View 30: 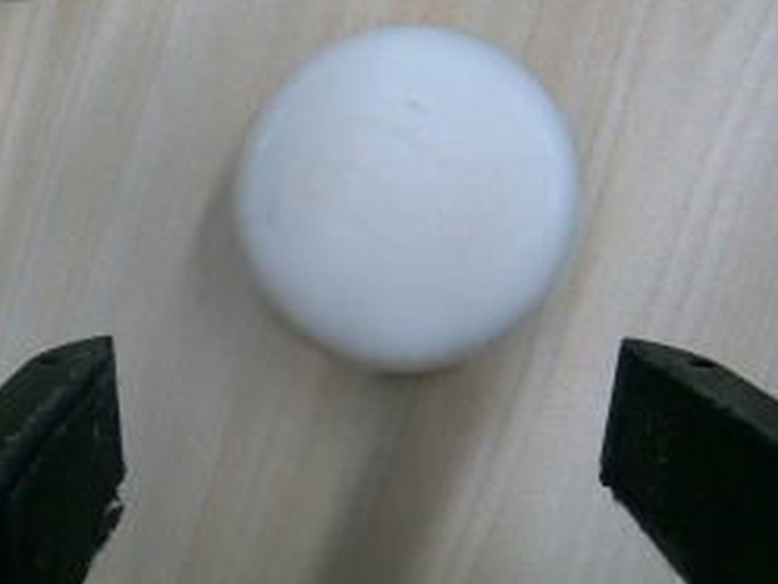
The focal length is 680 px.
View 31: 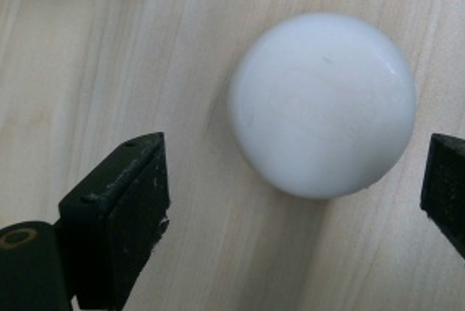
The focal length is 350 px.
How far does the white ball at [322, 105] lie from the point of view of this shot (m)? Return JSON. {"answer_m": 0.115}
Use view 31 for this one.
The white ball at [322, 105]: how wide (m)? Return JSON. {"answer_m": 0.061}
